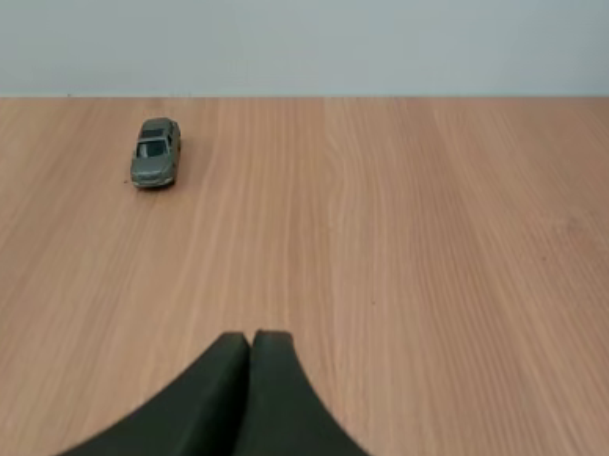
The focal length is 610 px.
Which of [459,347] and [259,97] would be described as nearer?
[459,347]

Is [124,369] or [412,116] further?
[412,116]

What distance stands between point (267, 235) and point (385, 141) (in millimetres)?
131

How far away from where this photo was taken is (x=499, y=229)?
1.140 ft

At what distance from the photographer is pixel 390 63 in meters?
0.464

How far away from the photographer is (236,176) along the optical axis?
395 mm

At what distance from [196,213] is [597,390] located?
0.751ft

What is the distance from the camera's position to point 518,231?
34.6 cm

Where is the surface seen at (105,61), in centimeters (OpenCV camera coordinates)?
(-15.3, -12.8, 46.4)

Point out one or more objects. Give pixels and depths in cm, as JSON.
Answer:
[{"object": "small grey toy car", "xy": [154, 151], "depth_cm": 38.1}]

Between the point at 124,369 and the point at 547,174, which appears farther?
the point at 547,174

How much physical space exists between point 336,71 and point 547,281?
0.782 feet

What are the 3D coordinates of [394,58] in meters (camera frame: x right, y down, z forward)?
(0.070, -0.131, 0.462)

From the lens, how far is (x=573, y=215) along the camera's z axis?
1.173 ft

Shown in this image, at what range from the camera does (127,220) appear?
35.9 cm

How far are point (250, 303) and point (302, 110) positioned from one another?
0.678 ft

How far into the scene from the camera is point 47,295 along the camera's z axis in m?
0.310

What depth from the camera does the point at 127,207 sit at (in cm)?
36.7
